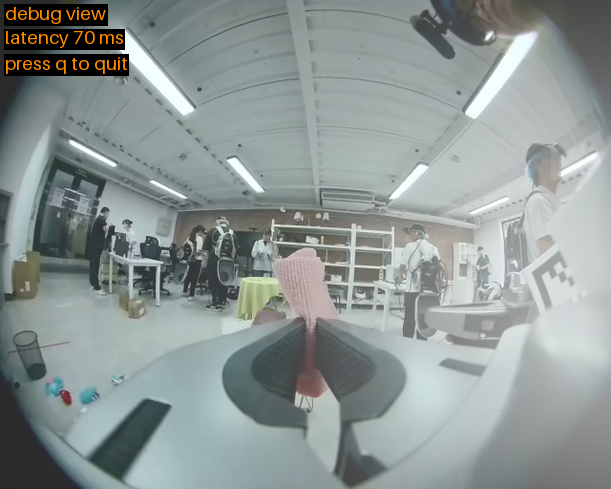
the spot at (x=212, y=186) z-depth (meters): 3.46
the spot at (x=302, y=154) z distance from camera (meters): 2.26
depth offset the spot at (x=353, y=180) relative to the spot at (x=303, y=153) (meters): 0.64
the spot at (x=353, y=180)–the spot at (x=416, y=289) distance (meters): 2.47
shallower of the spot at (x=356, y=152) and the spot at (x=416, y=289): spot at (x=416, y=289)
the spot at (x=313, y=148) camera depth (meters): 1.95
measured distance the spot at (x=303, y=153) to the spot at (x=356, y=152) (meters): 0.89
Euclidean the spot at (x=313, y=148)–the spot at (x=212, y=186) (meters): 3.16
